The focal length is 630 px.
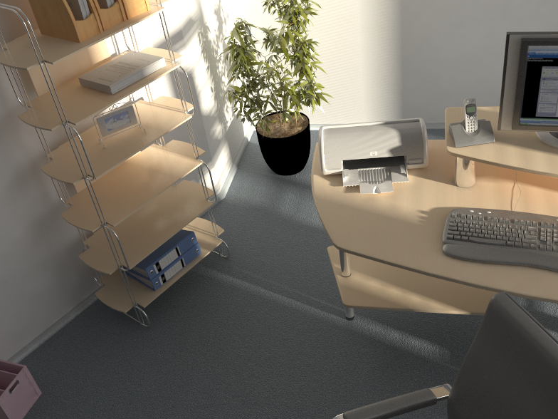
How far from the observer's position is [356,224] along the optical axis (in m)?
2.33

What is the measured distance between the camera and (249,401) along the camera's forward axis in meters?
2.65

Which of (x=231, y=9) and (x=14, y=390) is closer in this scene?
(x=14, y=390)

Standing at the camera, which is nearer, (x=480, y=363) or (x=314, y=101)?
(x=480, y=363)

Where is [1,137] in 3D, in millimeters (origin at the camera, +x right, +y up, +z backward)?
(-1145, 298, -2620)

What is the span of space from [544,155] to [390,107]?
196 centimetres

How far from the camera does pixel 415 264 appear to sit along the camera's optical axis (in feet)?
6.97

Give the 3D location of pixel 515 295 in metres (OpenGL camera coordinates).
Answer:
(0.74, -0.27, -1.97)

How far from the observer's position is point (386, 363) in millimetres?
2712

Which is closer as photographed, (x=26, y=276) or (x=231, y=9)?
(x=26, y=276)

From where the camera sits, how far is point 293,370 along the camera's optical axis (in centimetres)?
275

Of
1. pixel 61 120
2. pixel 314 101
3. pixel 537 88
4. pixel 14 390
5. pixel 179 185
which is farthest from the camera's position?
pixel 314 101

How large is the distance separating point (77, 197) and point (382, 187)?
1398 millimetres

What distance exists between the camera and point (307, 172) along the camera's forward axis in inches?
155

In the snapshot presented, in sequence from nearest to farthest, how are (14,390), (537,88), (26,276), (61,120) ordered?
1. (537,88)
2. (61,120)
3. (14,390)
4. (26,276)

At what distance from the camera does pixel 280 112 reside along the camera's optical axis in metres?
3.96

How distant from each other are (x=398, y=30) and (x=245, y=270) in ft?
5.71

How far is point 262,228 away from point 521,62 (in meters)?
1.79

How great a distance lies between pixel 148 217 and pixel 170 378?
2.60 feet

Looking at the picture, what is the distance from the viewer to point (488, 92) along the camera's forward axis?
12.9 ft

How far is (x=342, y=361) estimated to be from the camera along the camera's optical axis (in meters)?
2.75

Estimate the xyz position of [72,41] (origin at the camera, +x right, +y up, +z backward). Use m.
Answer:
(-0.77, 0.63, -2.38)

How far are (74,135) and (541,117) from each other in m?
1.99
